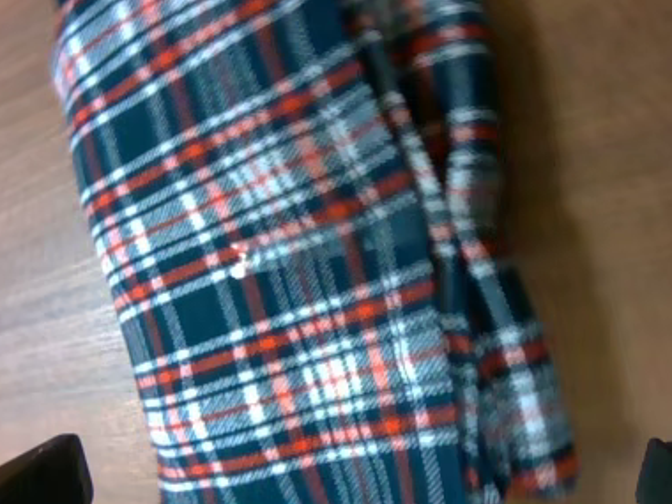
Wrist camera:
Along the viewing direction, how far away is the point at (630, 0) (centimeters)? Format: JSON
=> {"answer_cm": 17.8}
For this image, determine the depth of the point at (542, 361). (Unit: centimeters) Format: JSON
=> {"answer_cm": 17.9}
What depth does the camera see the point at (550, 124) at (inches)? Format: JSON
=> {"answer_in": 7.5}
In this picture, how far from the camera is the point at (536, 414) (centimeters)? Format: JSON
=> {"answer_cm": 17.7}
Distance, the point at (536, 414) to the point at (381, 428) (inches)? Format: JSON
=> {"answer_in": 2.0}
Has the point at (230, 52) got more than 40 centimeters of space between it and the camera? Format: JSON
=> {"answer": false}
